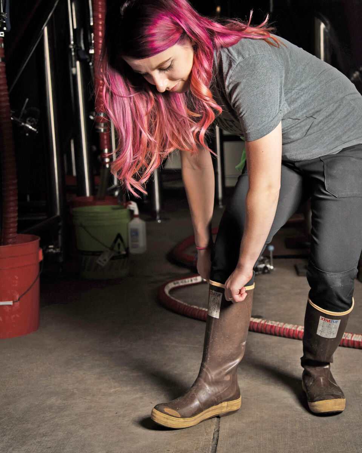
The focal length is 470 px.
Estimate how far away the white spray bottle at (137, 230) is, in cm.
343.2
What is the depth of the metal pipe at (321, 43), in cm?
253.7
